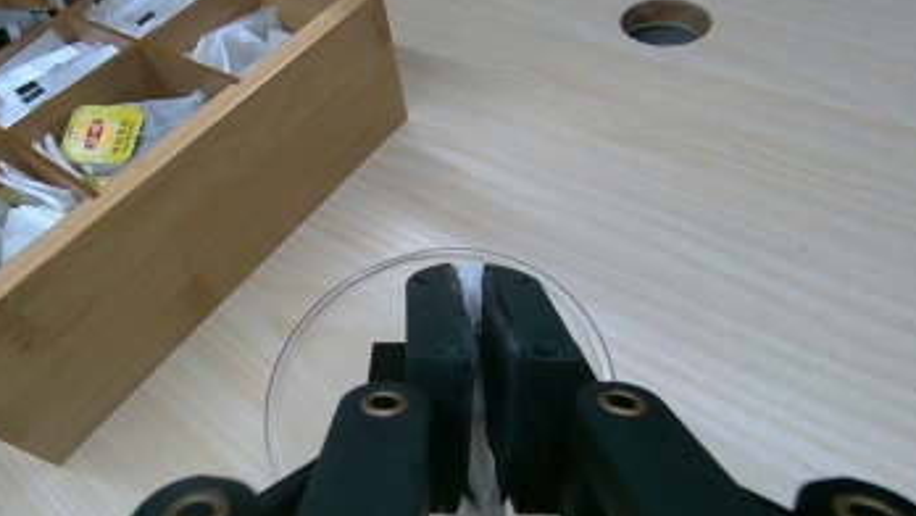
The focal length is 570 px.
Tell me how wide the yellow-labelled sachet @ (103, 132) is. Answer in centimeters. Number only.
3.1

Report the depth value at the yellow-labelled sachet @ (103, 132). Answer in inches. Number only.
9.5

